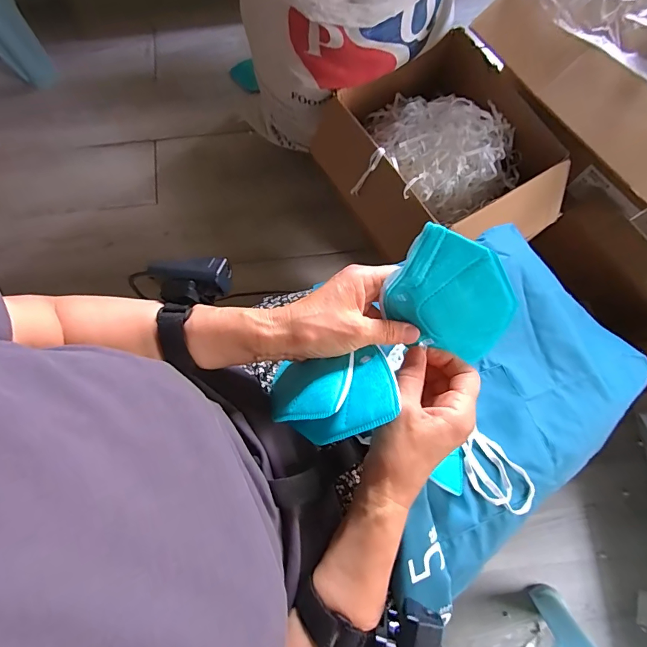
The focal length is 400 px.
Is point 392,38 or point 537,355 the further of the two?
point 392,38

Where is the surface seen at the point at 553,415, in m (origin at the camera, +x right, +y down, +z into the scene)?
(0.268, 0.108, 0.466)

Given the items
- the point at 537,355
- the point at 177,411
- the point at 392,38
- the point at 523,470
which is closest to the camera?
the point at 177,411

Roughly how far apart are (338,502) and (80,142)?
1.188 m

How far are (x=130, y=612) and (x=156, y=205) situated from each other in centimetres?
106.1

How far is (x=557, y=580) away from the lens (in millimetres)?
849

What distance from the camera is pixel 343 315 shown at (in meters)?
0.317

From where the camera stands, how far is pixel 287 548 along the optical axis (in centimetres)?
31.5

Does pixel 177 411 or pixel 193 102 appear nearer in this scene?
pixel 177 411

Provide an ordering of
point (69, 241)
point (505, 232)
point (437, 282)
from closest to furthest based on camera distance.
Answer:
point (437, 282)
point (505, 232)
point (69, 241)

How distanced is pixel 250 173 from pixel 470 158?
23.26 inches

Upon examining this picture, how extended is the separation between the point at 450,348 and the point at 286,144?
2.996 feet

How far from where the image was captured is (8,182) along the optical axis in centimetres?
106.1

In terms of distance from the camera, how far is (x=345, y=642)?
0.283m

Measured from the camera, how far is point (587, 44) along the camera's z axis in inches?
21.94

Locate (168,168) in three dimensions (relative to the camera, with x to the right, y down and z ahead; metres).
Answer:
(-0.419, -0.419, 1.082)

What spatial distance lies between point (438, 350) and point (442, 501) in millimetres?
188

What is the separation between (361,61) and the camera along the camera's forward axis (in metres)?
0.670

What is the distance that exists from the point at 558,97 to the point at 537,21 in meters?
0.112

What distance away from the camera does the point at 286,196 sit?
3.466 ft

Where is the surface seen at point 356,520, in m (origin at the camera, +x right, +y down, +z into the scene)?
(0.025, 0.151, 0.308)

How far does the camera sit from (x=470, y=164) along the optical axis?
72.6 centimetres

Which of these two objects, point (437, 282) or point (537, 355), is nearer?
point (437, 282)
